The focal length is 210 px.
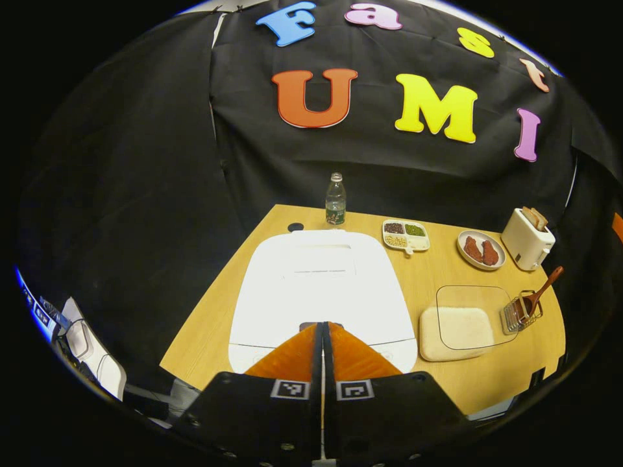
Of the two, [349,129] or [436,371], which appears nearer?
[436,371]

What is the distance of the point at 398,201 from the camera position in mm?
782

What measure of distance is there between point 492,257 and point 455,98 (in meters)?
0.660

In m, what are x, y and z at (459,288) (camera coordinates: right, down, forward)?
(0.344, 0.148, 0.381)

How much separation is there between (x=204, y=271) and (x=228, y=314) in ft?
1.734

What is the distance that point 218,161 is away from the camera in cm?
76.6

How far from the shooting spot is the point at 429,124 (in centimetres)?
56.4

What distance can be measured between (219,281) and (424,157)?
82.3 cm

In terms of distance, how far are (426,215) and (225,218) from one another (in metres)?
0.888

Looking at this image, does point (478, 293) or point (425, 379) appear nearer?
point (425, 379)

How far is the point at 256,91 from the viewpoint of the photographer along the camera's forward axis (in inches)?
23.33

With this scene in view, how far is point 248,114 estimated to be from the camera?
0.658m

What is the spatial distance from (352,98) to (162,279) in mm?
1031

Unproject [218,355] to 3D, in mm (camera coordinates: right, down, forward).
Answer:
(-187, 264, 304)

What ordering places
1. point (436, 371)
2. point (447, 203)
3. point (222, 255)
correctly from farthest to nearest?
point (222, 255), point (447, 203), point (436, 371)

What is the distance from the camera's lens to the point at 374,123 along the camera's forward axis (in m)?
0.623

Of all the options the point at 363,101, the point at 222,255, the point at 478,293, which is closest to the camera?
the point at 478,293

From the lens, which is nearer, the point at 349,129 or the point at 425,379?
the point at 425,379

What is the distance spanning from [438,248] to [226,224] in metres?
0.864

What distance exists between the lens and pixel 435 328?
1.049 ft

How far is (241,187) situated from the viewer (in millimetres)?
861

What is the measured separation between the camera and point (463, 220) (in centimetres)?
72.8

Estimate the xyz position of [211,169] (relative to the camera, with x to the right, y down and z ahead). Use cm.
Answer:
(-41.8, -29.7, 74.8)
